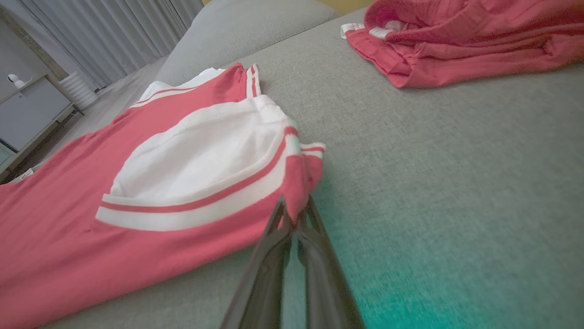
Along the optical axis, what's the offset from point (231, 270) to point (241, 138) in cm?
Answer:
Something like 3.3 centimetres.
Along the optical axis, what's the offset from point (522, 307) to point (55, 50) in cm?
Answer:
Something like 248.0 centimetres.
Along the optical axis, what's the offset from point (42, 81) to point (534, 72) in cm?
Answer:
Something like -191.4 centimetres.
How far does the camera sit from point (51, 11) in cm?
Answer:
Around 248.1 centimetres.
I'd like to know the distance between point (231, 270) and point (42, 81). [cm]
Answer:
Somewhere around 324.8 centimetres.
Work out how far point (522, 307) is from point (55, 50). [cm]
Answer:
~419.9 centimetres
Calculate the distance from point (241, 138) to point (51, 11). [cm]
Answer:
Approximately 423.3 centimetres.
